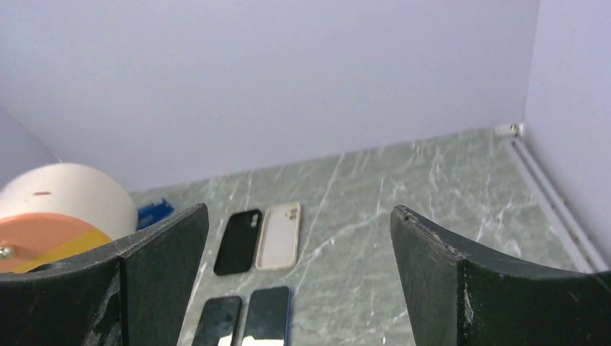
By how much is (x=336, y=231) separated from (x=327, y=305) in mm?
143

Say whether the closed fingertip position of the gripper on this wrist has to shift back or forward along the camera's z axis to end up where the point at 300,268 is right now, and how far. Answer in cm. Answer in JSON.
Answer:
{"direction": "forward", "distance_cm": 39.2}

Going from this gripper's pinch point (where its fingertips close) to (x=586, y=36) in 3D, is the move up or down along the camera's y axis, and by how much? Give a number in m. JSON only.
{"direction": "up", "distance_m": 0.199}

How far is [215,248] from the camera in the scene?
0.64 m

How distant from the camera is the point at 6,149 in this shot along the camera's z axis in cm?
77.4

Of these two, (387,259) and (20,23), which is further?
(20,23)

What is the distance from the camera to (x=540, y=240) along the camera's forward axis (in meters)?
0.45

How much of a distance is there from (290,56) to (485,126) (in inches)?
17.25

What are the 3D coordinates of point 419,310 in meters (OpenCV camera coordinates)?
(0.038, 0.048, 0.108)

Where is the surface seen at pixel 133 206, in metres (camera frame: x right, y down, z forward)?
(-0.393, 0.077, 0.688)

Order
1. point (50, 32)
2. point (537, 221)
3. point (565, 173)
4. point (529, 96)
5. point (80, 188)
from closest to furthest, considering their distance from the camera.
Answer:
point (537, 221) < point (565, 173) < point (80, 188) < point (529, 96) < point (50, 32)

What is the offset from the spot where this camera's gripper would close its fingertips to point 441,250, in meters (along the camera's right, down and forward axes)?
(0.043, 0.004, -0.059)

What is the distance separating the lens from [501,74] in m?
0.59

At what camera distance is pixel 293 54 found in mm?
615

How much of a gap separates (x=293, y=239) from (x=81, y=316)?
1.761ft

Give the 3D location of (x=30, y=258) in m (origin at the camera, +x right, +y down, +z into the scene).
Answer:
(-0.447, 0.138, 0.493)

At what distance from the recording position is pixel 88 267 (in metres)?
0.07

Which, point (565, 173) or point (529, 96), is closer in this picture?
point (565, 173)

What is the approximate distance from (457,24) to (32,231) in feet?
2.55

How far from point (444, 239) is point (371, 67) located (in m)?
0.57

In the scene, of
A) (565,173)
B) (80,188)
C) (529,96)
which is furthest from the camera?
(529,96)

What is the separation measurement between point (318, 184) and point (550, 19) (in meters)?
0.49

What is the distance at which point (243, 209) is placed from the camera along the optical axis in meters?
0.71

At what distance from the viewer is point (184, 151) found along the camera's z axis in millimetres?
805

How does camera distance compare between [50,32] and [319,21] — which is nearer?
[319,21]

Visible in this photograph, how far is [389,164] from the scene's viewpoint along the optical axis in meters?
0.67

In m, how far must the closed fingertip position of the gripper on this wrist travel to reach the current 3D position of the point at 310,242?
0.44
